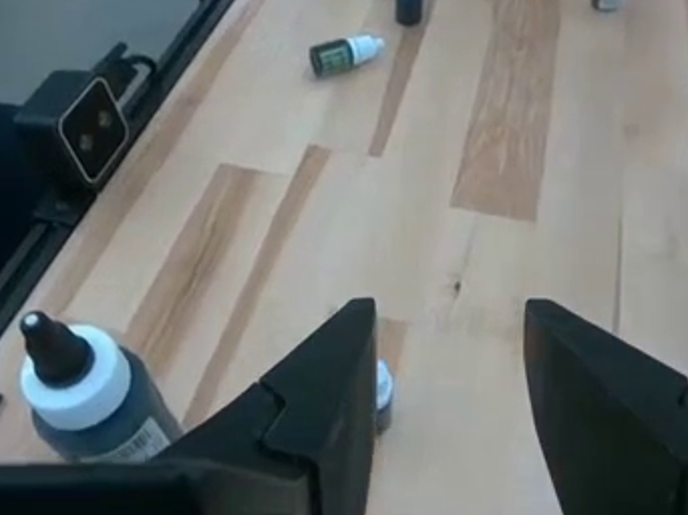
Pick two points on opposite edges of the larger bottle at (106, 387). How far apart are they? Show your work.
True size ~ 3.9 cm
Endpoints: (21, 387), (155, 387)
Size in the image = 155 - 21 = 134 px
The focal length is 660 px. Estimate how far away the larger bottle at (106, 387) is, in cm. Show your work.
Depth = focal length * true size / size in the image = 660 * 3.9 / 134 = 19.2 cm
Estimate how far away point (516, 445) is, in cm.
26.8
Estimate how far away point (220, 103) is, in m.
0.401
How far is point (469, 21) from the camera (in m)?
0.459
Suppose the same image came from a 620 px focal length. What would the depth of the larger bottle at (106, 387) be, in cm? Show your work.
Depth = focal length * true size / size in the image = 620 * 3.9 / 134 = 18.0 cm
